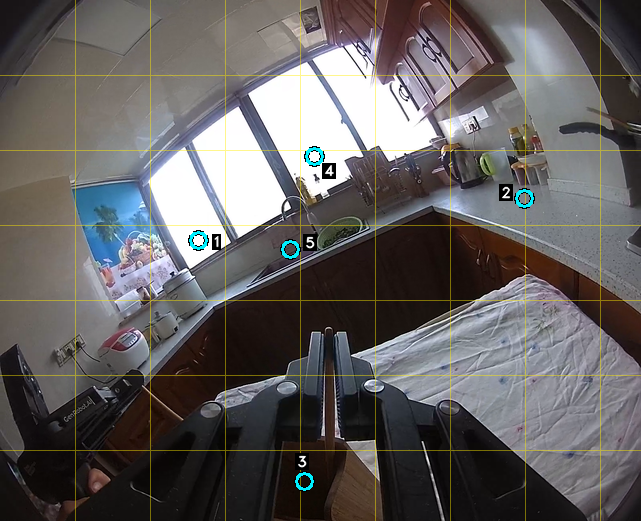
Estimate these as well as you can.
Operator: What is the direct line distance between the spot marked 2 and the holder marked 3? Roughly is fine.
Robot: ~0.9 m
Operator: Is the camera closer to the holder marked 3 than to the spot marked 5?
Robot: yes
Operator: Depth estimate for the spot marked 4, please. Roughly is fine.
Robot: ~1.8 m
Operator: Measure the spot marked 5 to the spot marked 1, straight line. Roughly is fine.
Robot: ~1.0 m
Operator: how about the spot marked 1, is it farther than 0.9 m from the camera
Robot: yes
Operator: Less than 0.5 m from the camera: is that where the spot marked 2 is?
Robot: no
